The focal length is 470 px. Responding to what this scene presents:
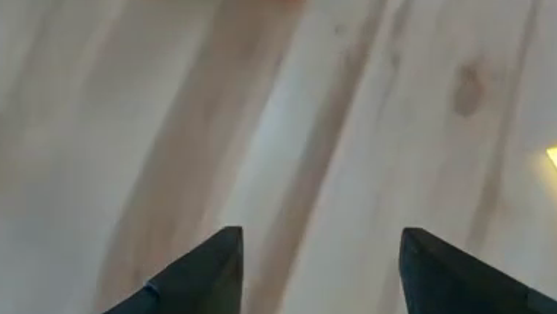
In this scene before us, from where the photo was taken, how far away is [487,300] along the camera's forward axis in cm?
7.1

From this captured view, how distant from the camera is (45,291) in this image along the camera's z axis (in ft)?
0.704

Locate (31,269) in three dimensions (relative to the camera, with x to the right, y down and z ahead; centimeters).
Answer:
(-11.3, 5.1, 21.5)

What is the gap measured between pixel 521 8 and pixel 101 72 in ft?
0.851

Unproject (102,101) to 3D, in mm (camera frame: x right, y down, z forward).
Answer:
(-88, -27, 237)

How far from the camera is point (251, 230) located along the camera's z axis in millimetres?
239

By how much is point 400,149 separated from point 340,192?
0.044 meters

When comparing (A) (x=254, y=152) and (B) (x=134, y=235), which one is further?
(A) (x=254, y=152)

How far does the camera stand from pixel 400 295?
9.76 inches

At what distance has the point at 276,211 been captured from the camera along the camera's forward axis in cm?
24.4

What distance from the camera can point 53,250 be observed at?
0.219 m

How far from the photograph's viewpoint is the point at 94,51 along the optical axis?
241mm

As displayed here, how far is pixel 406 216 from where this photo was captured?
0.845ft

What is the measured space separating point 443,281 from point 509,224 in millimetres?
215

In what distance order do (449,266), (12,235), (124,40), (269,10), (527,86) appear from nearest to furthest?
(449,266), (12,235), (124,40), (269,10), (527,86)

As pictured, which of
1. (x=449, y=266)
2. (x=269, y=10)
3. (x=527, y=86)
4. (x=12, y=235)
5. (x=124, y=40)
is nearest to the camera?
(x=449, y=266)

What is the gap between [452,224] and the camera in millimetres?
262

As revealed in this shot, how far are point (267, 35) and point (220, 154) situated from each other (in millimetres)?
72

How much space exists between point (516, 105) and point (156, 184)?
21.8 cm

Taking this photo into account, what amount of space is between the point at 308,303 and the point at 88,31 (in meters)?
0.178

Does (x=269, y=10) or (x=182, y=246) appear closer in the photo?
(x=182, y=246)

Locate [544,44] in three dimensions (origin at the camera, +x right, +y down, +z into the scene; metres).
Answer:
(0.171, -0.072, 0.301)
